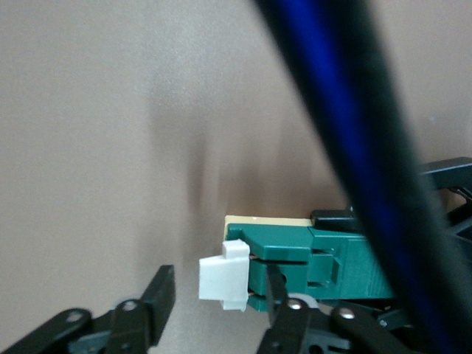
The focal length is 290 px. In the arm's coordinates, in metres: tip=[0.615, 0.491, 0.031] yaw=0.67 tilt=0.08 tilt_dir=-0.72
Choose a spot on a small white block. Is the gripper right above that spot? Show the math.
Small white block: at (223, 279)
Where the gripper would land: (219, 282)
Offset right in the picture ≈ 0.003 m
Offset up in the picture ≈ 0.005 m
Picture right, in the arm's axes = (cos(yaw), sin(yaw)) = (cos(0.67), sin(0.67)) = (0.784, 0.621)
Picture up, in the arm's axes = (-sin(yaw), cos(yaw)) = (-0.621, 0.784)
Move = offset right × picture right + offset up × picture up = 0.003 × (0.784, 0.621) + 0.005 × (-0.621, 0.784) = (-0.001, 0.006) m
Target = tip + move = (0.615, 0.491) + (-0.001, 0.006) = (0.614, 0.497) m
Length of the move = √((-0.001)² + 0.006²) = 0.006 m
Lined up (within 0.02 m)? 0.006 < 0.02, so yes
